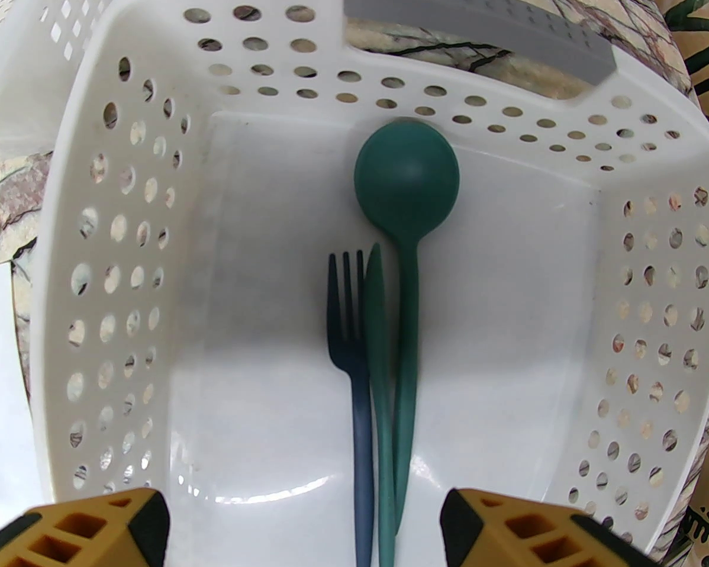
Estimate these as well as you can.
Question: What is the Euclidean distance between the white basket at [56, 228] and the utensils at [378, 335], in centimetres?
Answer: About 11.6 centimetres

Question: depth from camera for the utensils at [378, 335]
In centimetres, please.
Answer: About 15.1 centimetres

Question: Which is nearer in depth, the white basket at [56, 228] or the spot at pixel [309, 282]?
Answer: The white basket at [56, 228]

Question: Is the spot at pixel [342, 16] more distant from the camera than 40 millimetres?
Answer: Yes

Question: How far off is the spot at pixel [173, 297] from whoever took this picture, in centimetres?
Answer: About 14.6 centimetres

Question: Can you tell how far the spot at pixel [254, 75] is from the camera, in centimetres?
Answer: About 12.0 centimetres

